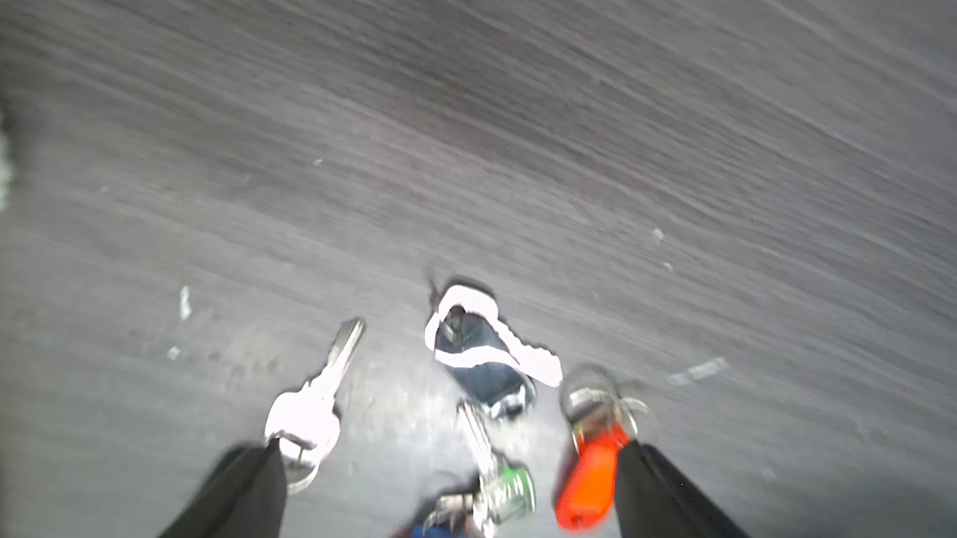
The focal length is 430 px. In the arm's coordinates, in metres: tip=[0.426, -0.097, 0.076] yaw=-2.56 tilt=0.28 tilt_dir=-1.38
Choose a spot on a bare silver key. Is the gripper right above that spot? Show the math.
Bare silver key: pixel (312, 398)
Going straight down, the gripper lands at: (421, 345)
Gap right in the picture ≈ -0.038 m
Gap up in the picture ≈ -0.017 m
Picture right, in the arm's axes = (cos(yaw), sin(yaw)) = (cos(-2.56), sin(-2.56)) = (-0.836, -0.549)
Picture up, in the arm's axes = (-sin(yaw), cos(yaw)) = (0.549, -0.836)
Move = gap right × picture right + gap up × picture up = -0.038 × (-0.836, -0.549) + (-0.017) × (0.549, -0.836) = (0.022, 0.035) m
Goal = tip + move = (0.426, -0.097) + (0.022, 0.035) = (0.448, -0.062) m
Length of the move = √(0.022² + 0.035²) = 0.041 m
Lined up (within 0.02 m)? 0.041 ≥ 0.02, so no
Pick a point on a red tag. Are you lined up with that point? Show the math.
Red tag: pixel (590, 487)
Going straight down, the gripper lands at: (421, 345)
Gap right in the picture ≈ 0.064 m
Gap up in the picture ≈ -0.057 m
Picture right, in the arm's axes = (cos(yaw), sin(yaw)) = (cos(-2.56), sin(-2.56)) = (-0.836, -0.549)
Picture up, in the arm's axes = (-sin(yaw), cos(yaw)) = (0.549, -0.836)
Move = gap right × picture right + gap up × picture up = 0.064 × (-0.836, -0.549) + (-0.057) × (0.549, -0.836) = (-0.085, 0.013) m
Goal = tip + move = (0.426, -0.097) + (-0.085, 0.013) = (0.341, -0.084) m
Length of the move = √((-0.085)² + 0.013²) = 0.086 m
Lined up (within 0.02 m)? 0.086 ≥ 0.02, so no
